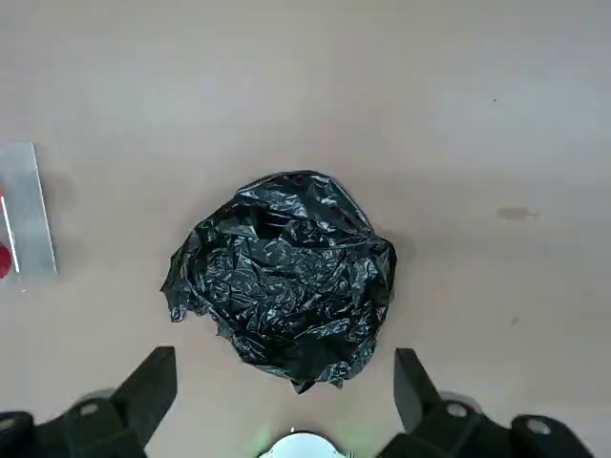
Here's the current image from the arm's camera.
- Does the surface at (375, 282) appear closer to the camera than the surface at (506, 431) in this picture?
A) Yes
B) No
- B)
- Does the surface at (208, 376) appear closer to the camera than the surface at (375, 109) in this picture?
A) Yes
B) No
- B)
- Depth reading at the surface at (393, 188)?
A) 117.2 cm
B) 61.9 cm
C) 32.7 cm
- B)
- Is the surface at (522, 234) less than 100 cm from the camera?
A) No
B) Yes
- B)
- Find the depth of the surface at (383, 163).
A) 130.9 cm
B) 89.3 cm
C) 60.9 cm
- C)
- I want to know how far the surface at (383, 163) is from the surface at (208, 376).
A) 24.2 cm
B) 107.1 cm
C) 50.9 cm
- C)
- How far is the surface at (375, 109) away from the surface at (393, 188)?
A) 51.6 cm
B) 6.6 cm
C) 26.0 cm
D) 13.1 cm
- D)
